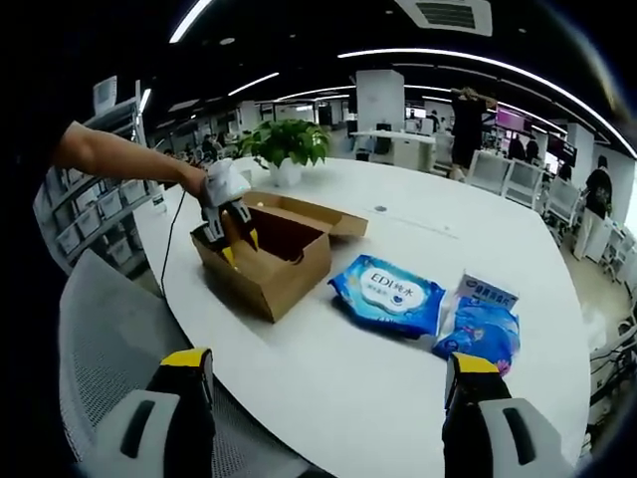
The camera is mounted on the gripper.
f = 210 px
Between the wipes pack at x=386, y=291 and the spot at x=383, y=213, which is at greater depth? The spot at x=383, y=213
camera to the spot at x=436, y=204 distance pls 65.4 cm
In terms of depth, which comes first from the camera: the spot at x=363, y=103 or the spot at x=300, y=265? The spot at x=300, y=265
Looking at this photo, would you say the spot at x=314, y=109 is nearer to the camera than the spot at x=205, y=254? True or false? False
